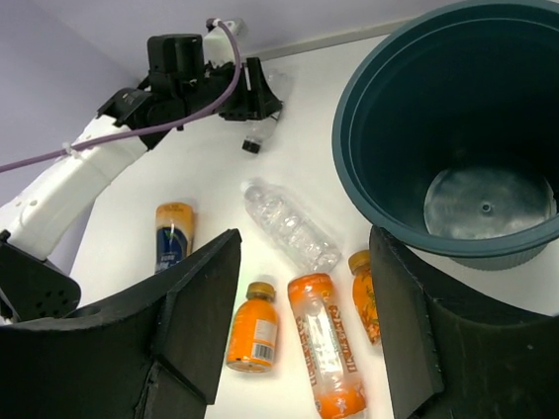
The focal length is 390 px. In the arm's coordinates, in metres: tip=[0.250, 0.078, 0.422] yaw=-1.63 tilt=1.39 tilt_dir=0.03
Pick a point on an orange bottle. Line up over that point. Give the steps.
Orange bottle: pixel (253, 335)
Spot straight below the gripper: (460, 341)
Gap right in the image ≈ -0.248 m
Gap up in the image ≈ 0.014 m
Image right, in the arm's axes = (cos(yaw), sin(yaw)) = (cos(-1.63), sin(-1.63)) = (-0.059, -0.998)
Image up, in the arm's axes = (-sin(yaw), cos(yaw)) = (0.998, -0.059)
Move = gap right * image right + gap up * image up = -0.248 * (-0.059, -0.998) + 0.014 * (0.998, -0.059) = (0.029, 0.247) m
Target = tip + move = (0.250, 0.078) + (0.029, 0.247) = (0.279, 0.325) m
Distance to move = sqrt(0.029^2 + 0.247^2) = 0.249 m
Lined up already (within 0.02 m)? 0.249 >= 0.02, so no
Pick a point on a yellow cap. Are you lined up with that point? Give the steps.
Yellow cap: pixel (359, 260)
Spot straight below the gripper: (460, 341)
Gap right in the image ≈ -0.104 m
Gap up in the image ≈ 0.102 m
Image right, in the arm's axes = (cos(yaw), sin(yaw)) = (cos(-1.63), sin(-1.63)) = (-0.059, -0.998)
Image up, in the arm's axes = (-sin(yaw), cos(yaw)) = (0.998, -0.059)
Move = gap right * image right + gap up * image up = -0.104 * (-0.059, -0.998) + 0.102 * (0.998, -0.059) = (0.108, 0.098) m
Target = tip + move = (0.250, 0.078) + (0.108, 0.098) = (0.358, 0.176) m
Distance to move = sqrt(0.108^2 + 0.098^2) = 0.146 m
Lined up (within 0.02 m)? 0.146 >= 0.02, so no
